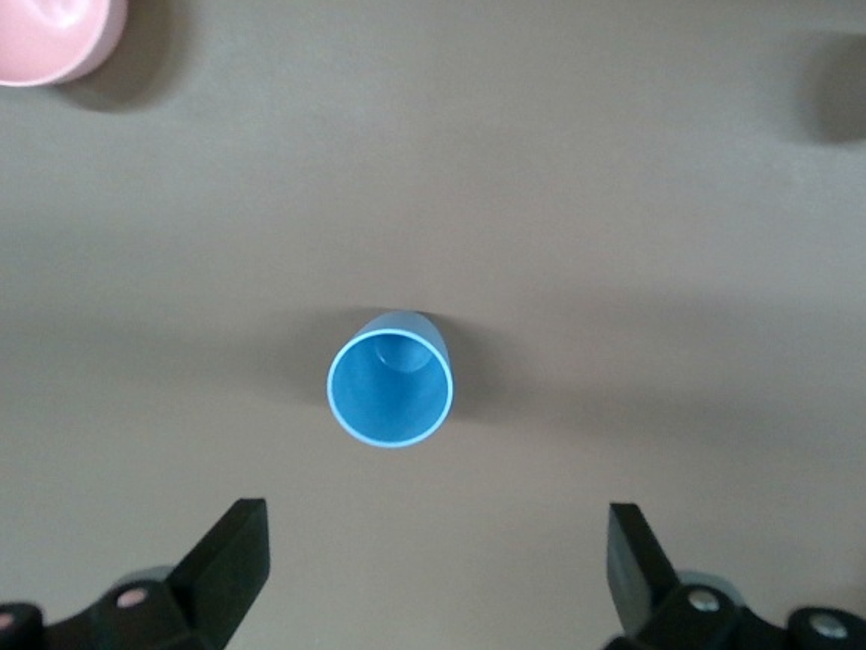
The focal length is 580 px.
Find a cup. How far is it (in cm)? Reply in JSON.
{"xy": [390, 386], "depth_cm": 44.8}
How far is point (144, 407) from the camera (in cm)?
48.0
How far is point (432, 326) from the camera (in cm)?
44.4
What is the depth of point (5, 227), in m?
0.445
